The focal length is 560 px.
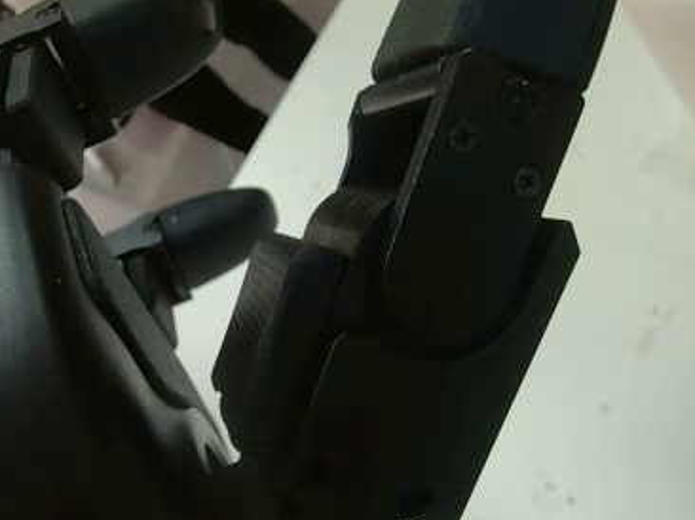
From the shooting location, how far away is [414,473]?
0.081m

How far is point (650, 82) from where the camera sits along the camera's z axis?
1.027ft

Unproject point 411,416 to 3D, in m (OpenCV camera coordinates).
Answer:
(0.009, 0.022, 0.080)

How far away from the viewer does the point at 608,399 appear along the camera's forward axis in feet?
0.845

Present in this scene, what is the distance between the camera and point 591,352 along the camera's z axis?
272 millimetres

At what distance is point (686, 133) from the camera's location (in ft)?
0.949

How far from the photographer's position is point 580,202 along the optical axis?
31.0 centimetres

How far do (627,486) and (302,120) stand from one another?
1.188ft

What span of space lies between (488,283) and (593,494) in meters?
0.204

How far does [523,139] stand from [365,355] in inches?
1.39

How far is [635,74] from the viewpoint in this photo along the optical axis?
321mm

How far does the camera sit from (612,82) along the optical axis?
0.328 metres

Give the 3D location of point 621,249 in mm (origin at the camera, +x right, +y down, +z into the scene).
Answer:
(122, -3, 284)

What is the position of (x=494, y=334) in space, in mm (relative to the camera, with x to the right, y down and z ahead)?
(20, 11, 83)

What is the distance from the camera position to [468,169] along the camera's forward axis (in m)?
0.080

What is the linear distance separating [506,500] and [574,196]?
154 mm
